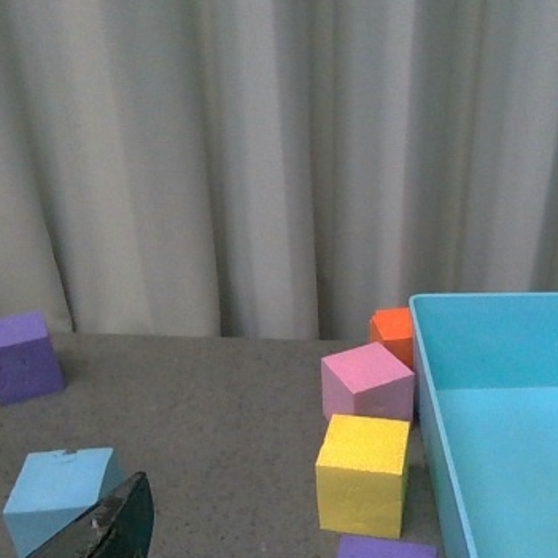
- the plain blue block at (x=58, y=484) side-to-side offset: 0.200 m to the left
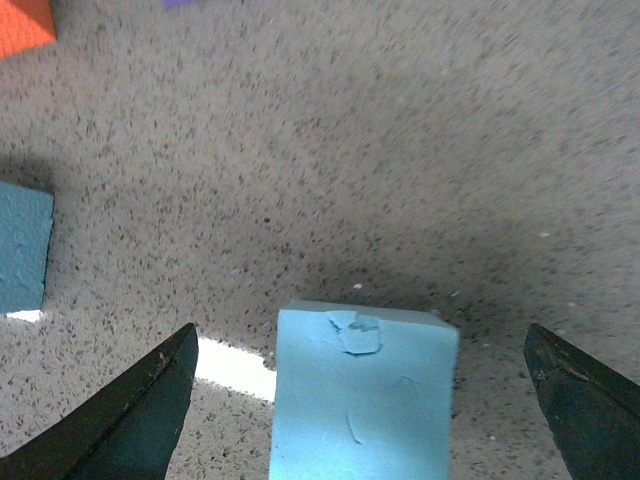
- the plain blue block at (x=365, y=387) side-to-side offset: 0.006 m to the right
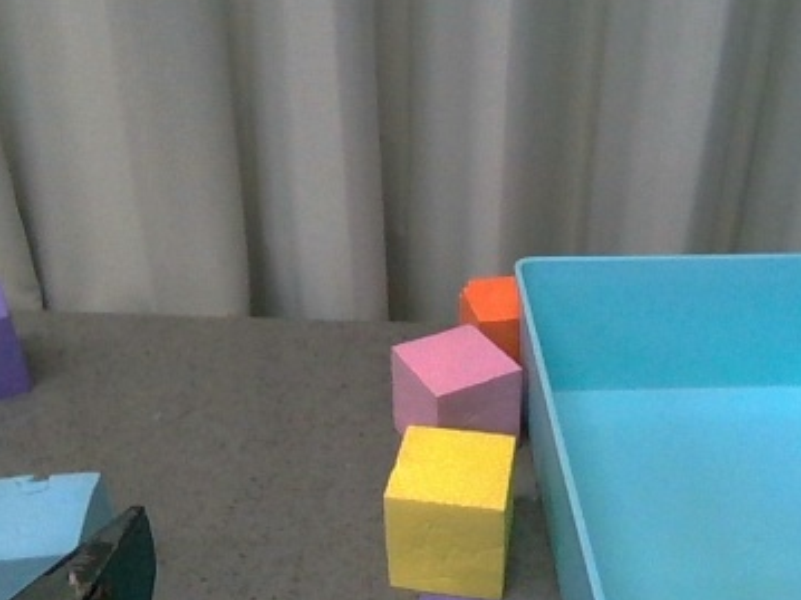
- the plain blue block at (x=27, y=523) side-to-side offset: 0.198 m to the left
